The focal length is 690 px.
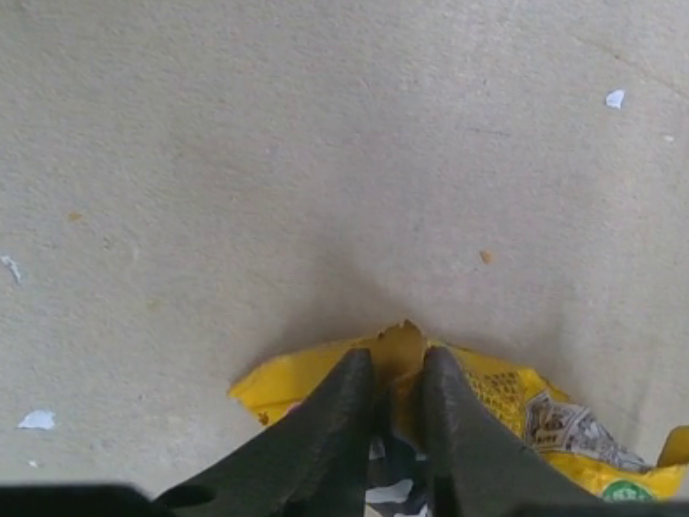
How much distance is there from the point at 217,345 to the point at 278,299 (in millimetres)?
18

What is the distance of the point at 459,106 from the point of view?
17.0 cm

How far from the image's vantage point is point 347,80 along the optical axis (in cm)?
16.3

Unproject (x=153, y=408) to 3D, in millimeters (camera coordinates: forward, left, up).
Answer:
(173, 46, -36)

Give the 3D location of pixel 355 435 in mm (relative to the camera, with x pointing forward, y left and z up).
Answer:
(107, -2, -27)

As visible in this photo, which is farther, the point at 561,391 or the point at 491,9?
the point at 561,391

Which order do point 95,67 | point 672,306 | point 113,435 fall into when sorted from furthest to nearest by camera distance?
1. point 672,306
2. point 113,435
3. point 95,67

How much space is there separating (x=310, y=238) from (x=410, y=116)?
0.039 metres

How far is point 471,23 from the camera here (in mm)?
165

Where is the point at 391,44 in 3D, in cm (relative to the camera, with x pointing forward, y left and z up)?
(16.3, -1.1, 5.1)

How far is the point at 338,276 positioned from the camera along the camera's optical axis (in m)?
0.174

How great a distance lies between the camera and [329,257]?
0.173 m

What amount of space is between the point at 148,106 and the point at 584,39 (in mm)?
109

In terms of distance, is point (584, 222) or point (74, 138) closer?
point (74, 138)

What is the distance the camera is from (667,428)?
0.688 ft

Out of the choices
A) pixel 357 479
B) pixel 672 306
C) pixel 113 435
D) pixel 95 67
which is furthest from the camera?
pixel 672 306

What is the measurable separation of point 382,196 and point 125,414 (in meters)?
0.081

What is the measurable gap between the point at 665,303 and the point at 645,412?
1.43 inches

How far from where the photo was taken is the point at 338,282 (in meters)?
0.175

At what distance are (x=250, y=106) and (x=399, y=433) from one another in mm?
81

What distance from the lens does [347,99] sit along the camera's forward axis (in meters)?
0.164

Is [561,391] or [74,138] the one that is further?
[561,391]

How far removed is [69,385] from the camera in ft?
0.550
